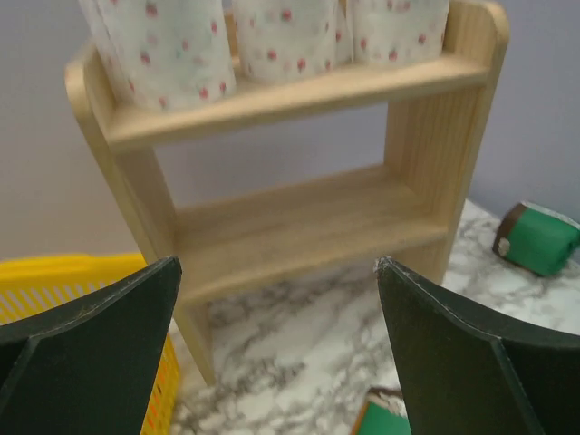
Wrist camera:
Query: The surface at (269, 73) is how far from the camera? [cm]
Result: Approximately 36.7 cm.
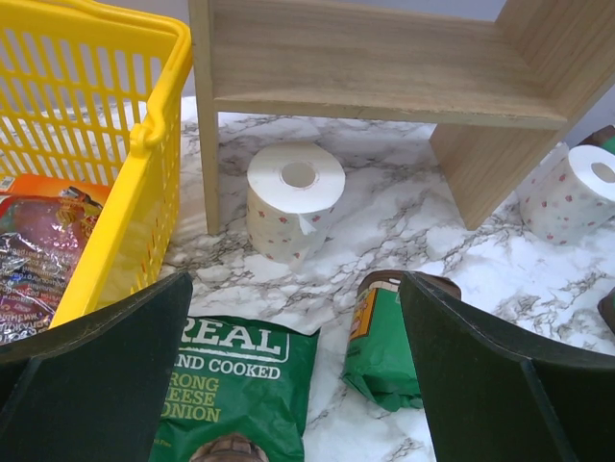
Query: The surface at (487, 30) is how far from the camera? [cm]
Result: Approximately 48.7 cm.
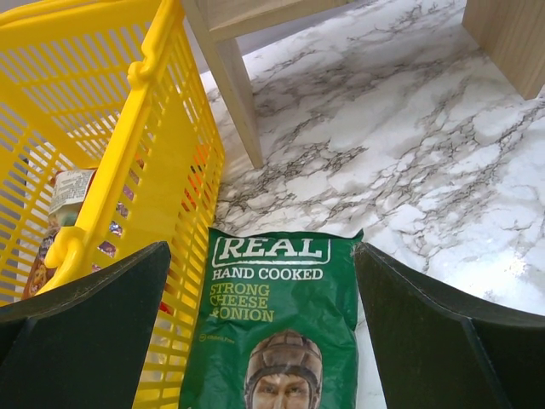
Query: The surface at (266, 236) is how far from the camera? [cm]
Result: Approximately 39.9 cm.
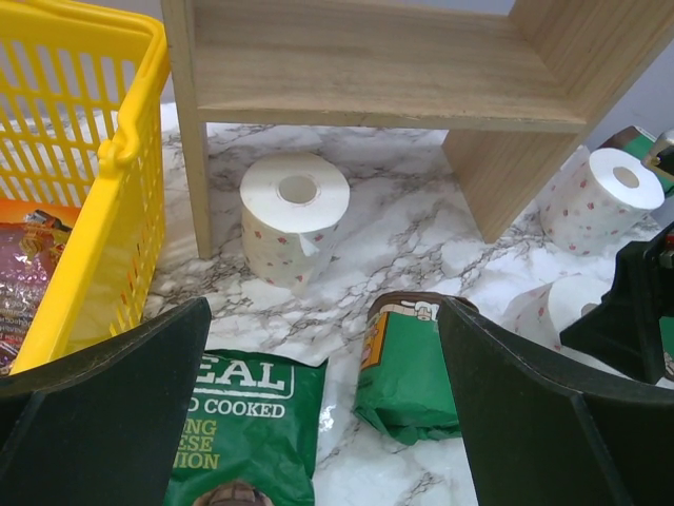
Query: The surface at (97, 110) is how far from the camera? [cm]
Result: Approximately 38.3 cm.
